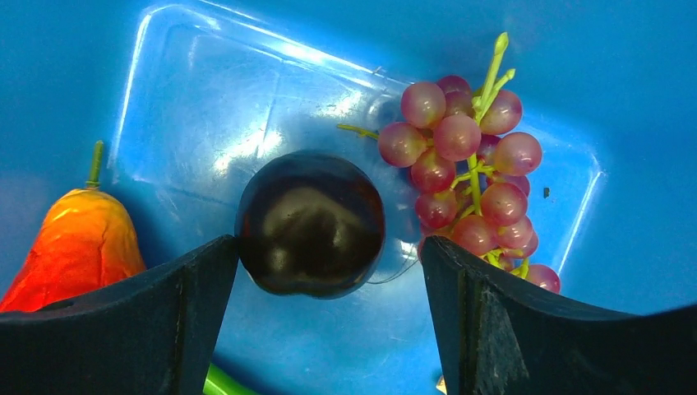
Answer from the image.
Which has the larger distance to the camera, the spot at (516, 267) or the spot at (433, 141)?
the spot at (516, 267)

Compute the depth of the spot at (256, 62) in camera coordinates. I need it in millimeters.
163 millimeters

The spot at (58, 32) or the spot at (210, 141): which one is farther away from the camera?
the spot at (210, 141)

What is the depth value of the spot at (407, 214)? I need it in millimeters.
184 millimeters

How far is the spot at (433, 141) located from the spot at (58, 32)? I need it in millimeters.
140 millimeters

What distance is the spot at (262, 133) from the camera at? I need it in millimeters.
170 millimeters

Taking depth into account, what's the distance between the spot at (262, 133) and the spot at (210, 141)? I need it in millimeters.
25 millimeters

